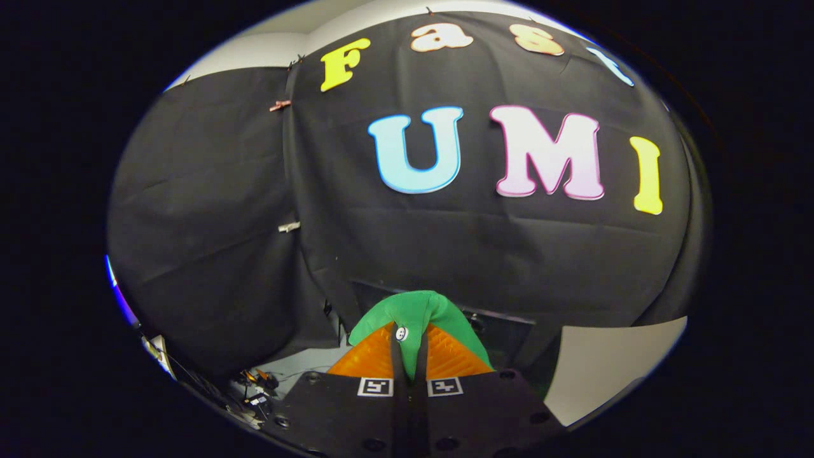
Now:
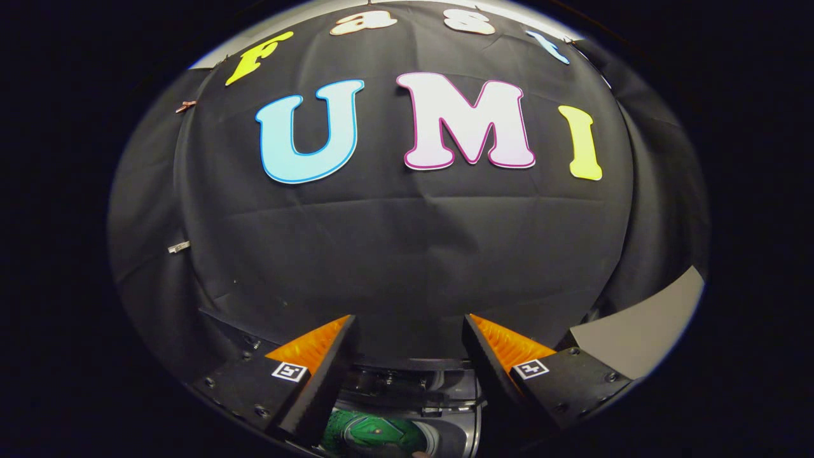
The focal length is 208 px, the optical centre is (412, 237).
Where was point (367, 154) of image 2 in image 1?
[467, 177]
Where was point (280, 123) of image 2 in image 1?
[393, 139]
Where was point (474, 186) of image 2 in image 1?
[548, 212]
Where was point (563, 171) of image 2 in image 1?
[627, 203]
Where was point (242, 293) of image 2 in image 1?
[342, 269]
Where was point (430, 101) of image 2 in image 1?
[519, 136]
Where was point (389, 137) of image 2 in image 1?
[484, 164]
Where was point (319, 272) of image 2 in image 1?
[418, 262]
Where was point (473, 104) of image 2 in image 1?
[554, 139]
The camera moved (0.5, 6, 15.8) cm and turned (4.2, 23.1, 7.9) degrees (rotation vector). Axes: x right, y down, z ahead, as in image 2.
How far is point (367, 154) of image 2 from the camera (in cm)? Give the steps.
Match in image 1: (467, 177)
Lens distortion: too large to triangulate
Estimated depth ~ 44.1 cm
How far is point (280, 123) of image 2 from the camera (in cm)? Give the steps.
Match in image 1: (393, 139)
Lens distortion: too large to triangulate
Estimated depth ~ 38.8 cm
